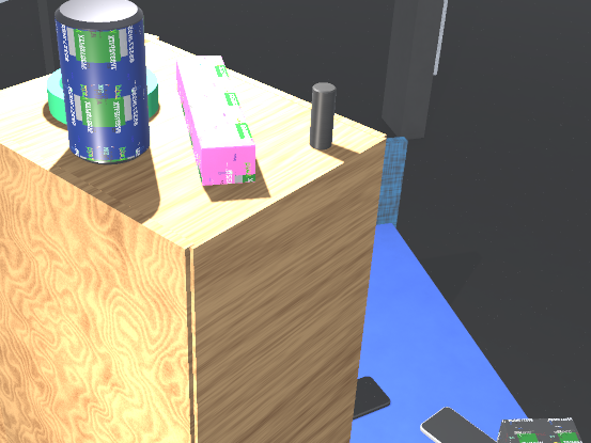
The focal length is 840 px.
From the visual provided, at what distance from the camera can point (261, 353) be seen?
29.41 inches

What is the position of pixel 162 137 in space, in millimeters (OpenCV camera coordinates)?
(-116, -74, 749)

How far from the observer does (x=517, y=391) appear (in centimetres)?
231.9

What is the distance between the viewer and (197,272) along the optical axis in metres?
0.626

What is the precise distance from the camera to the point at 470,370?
144.7 cm

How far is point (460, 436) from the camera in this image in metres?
1.311

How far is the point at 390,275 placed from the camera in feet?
5.462

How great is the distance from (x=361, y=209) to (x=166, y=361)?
0.228m

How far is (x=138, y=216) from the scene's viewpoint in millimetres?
642

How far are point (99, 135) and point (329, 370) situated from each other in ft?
1.144

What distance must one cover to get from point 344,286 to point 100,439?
0.919 feet

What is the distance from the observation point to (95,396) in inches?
31.67

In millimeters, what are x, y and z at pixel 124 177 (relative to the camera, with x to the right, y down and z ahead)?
(-137, -35, 688)
